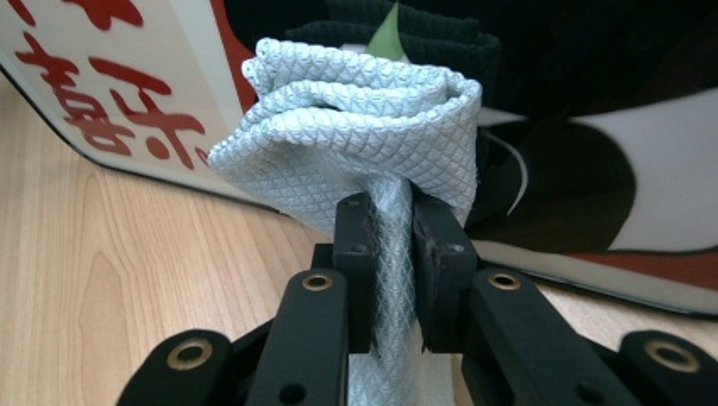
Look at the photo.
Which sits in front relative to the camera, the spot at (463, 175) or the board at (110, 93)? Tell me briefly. The spot at (463, 175), it seems.
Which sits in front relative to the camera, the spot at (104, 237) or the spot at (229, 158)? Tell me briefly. The spot at (229, 158), it seems.
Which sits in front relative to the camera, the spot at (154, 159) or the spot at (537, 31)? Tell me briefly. The spot at (537, 31), it seems.
